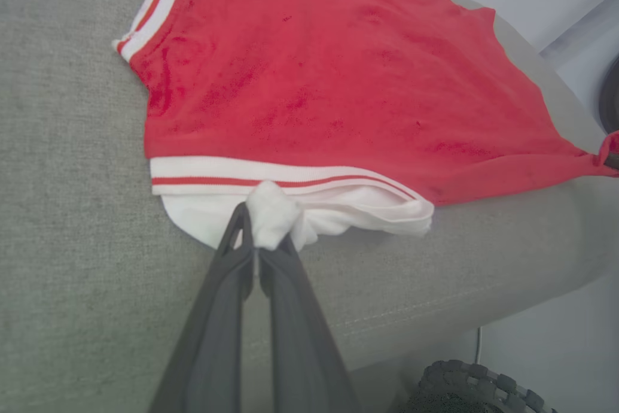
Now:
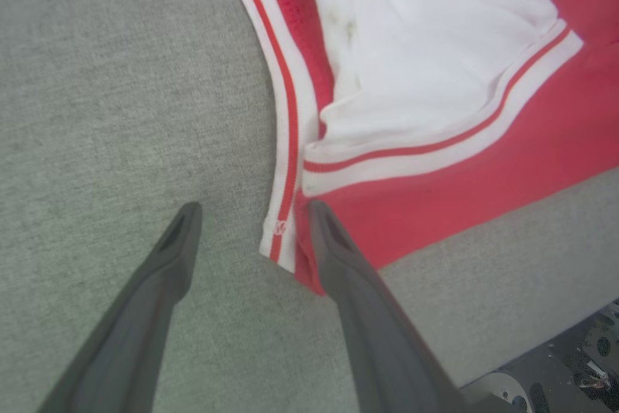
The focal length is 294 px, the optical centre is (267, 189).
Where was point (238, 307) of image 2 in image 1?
[68, 168]
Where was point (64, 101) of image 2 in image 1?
out of view
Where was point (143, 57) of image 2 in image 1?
out of view
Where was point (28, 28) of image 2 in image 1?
out of view
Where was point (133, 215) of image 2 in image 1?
[10, 76]
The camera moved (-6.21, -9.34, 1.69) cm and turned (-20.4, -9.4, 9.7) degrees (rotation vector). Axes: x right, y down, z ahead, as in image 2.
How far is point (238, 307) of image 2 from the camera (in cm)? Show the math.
In image 1: (68, 168)
Lens distortion: small
Without the rotation = (68, 168) rotated by (20.4, 9.4, -9.7) degrees = (112, 94)
Shift in y = 94 - 307 = -213 px
Pixels from centre = 94 - 189 = -95 px
Depth = (focal length * move down - pixels from centre * move ahead) / shift = (294 * (-9.34) - (-95) * 1.69) / (-213) = (-2745.96 - (-160.55)) / (-213) = -2585.41 / (-213) = 12.1 cm
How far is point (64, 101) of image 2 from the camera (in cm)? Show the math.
In image 1: out of view, so can't triangulate
Depth: about 11.6 cm
